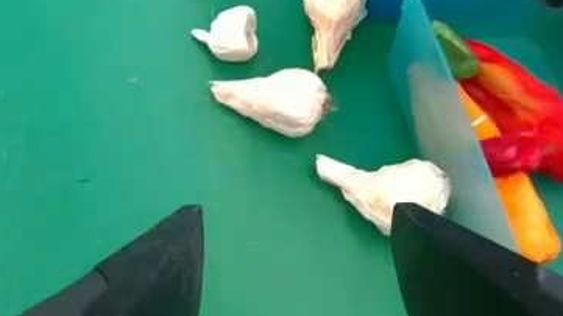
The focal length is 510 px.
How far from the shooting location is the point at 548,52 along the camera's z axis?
34.4cm

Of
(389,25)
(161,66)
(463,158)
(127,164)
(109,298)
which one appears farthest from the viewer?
(389,25)

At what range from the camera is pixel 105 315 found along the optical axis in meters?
0.062

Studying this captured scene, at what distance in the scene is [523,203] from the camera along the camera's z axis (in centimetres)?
26.4

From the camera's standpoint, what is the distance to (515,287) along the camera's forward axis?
71mm

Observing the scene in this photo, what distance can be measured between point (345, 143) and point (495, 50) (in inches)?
4.19

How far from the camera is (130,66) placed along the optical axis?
0.302m

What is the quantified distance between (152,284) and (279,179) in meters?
0.217

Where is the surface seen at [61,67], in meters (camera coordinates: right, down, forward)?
(-0.133, -0.055, 0.295)

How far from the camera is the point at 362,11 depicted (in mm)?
320

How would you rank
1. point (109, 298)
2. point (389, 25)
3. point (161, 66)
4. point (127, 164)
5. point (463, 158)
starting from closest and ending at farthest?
1. point (109, 298)
2. point (463, 158)
3. point (127, 164)
4. point (161, 66)
5. point (389, 25)

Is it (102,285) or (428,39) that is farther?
(428,39)

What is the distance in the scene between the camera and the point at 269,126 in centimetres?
28.9

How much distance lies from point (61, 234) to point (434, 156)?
0.666 ft

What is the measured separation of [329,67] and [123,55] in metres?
0.128

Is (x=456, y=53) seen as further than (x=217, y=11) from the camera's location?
No

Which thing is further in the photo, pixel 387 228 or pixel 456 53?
pixel 456 53

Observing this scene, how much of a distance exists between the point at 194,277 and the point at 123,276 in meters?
0.024

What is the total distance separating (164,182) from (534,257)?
0.626ft

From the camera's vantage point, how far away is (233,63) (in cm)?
31.3

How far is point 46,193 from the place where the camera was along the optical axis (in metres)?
0.262

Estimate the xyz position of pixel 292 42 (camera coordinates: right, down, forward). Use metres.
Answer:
(0.006, -0.075, 0.327)

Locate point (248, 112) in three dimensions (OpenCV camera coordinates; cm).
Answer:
(-1.9, -2.6, 28.9)
